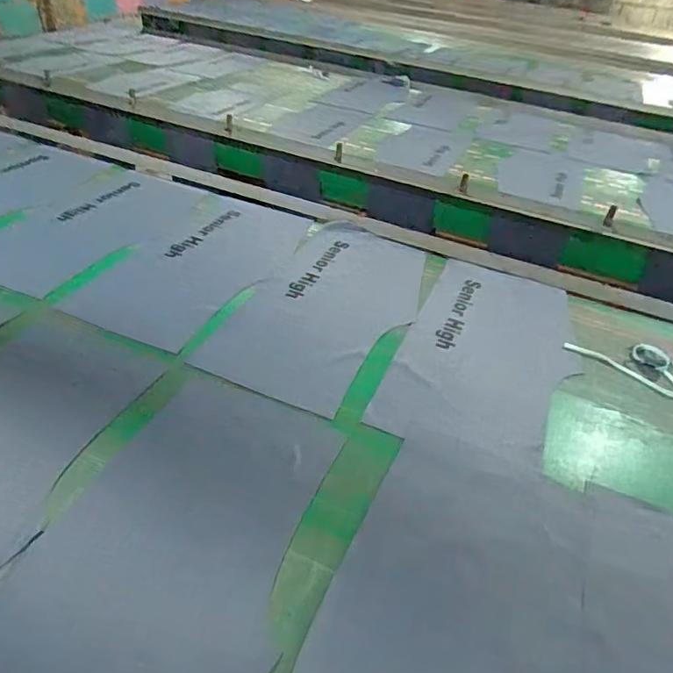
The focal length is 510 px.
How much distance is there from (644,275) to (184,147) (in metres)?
1.755

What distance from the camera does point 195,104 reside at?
2.240m

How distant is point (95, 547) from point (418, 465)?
0.466 meters

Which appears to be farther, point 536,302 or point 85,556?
point 536,302

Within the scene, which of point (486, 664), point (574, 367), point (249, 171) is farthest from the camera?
point (249, 171)

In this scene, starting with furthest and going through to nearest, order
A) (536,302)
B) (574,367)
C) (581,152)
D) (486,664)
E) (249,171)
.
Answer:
(581,152)
(249,171)
(536,302)
(574,367)
(486,664)

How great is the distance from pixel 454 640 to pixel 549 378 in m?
0.523

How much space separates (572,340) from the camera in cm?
107.0

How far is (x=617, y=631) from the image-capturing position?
61.0 cm

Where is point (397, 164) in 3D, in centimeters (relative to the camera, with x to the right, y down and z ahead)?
(23.8, -66.8, 198.5)

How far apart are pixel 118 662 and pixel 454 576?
17.77 inches

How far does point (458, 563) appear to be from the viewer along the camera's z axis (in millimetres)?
671

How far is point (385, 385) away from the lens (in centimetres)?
90.6

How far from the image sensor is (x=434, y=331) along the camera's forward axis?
41.63 inches

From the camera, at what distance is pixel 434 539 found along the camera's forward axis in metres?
0.690

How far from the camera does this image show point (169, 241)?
3.992ft

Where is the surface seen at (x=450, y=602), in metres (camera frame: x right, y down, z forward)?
(0.144, 0.336, 0.637)

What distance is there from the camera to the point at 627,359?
3.446 feet

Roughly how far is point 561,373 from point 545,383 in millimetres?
50

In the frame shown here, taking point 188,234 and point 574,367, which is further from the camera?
point 188,234

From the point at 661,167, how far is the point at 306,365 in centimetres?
216.9

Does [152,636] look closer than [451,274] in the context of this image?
Yes

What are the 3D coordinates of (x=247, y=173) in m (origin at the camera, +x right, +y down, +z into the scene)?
(-0.360, -0.662, 2.057)
